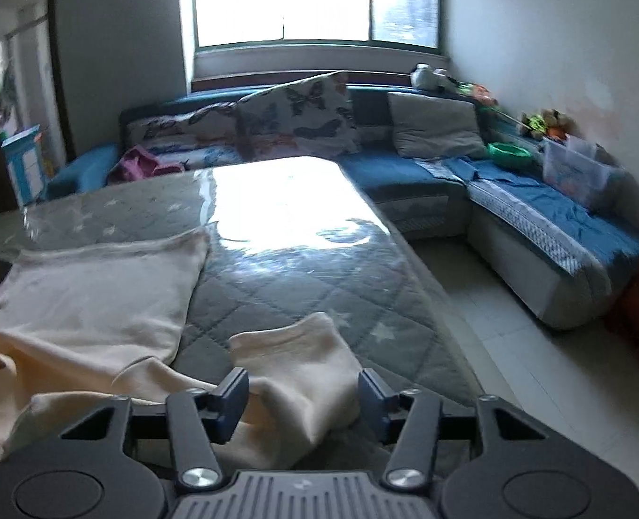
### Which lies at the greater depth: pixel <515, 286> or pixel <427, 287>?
pixel <515, 286>

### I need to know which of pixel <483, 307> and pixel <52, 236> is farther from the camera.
pixel <483, 307>

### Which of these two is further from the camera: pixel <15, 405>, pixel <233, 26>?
pixel <233, 26>

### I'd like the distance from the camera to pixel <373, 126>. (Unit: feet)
6.7 feet

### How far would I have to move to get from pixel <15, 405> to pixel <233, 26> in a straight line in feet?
9.7 feet

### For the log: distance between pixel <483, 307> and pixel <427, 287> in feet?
3.9 feet

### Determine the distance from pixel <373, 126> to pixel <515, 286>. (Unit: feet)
4.1 feet

